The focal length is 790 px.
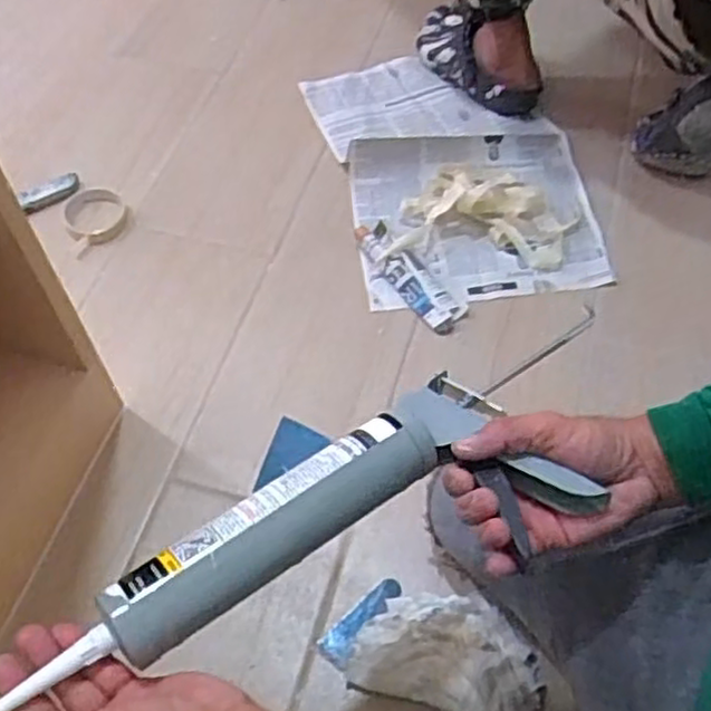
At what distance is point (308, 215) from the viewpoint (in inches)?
41.26

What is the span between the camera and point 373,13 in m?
1.339

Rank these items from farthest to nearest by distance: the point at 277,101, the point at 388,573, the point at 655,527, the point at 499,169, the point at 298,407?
1. the point at 277,101
2. the point at 499,169
3. the point at 298,407
4. the point at 388,573
5. the point at 655,527

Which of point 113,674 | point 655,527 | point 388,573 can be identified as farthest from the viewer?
point 388,573

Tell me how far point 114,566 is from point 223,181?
1.832ft

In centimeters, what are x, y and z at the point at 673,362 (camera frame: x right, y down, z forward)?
(36.0, 0.8, 89.7)

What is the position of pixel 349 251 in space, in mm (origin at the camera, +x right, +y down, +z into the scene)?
(-7, -132, 1014)

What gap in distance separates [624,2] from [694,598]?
0.644 m

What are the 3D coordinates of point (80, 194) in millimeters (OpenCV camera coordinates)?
(-367, -214, 1060)

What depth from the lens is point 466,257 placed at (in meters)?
1.006

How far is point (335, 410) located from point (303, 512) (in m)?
0.396

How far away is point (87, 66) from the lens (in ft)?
4.050

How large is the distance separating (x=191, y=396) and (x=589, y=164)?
62.4cm

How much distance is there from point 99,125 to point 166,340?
1.339ft

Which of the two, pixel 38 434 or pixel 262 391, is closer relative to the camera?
pixel 38 434

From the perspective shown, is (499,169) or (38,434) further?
(499,169)

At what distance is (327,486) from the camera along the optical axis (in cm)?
50.3

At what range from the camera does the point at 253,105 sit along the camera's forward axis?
3.960 feet

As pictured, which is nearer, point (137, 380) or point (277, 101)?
point (137, 380)

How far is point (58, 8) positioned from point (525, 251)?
90.2cm

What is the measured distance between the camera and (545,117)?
1150 millimetres

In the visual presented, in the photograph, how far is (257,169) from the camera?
110.2cm

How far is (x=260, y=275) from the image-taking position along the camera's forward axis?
3.254ft
